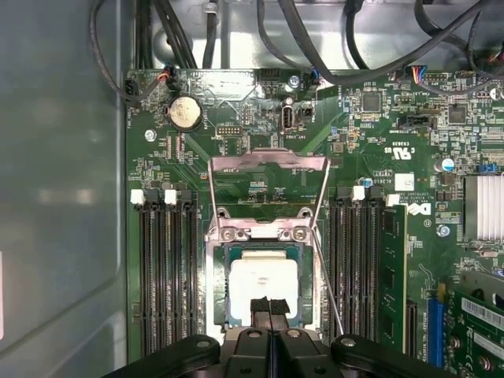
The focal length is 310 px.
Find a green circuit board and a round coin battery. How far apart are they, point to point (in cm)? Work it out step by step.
Green circuit board: at (370, 134), depth ≈ 20.8 cm
Round coin battery: at (185, 113), depth ≈ 20.0 cm
Offset across the image ≈ 12.3 cm
Depth offset = 20.8 - 20.0 = 0.8 cm
Straight-line distance = √(offset across the image² + depth offset²) = √(12.3² + 0.8²) = 12.3 cm
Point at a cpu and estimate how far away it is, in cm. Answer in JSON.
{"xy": [264, 279], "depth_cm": 20.1}
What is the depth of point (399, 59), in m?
0.199
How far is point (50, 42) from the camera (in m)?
0.130
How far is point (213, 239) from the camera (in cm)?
20.5
